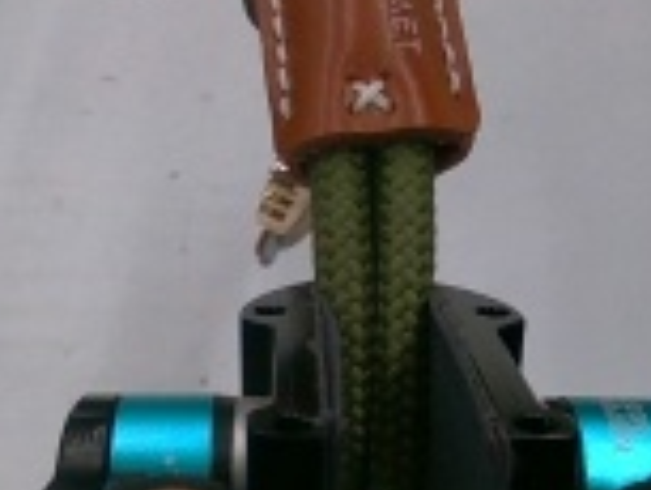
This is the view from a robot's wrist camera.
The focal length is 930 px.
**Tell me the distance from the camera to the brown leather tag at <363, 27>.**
9.3 centimeters

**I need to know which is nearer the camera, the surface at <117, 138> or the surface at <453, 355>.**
the surface at <453, 355>

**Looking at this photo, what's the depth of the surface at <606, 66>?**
31.2 centimeters

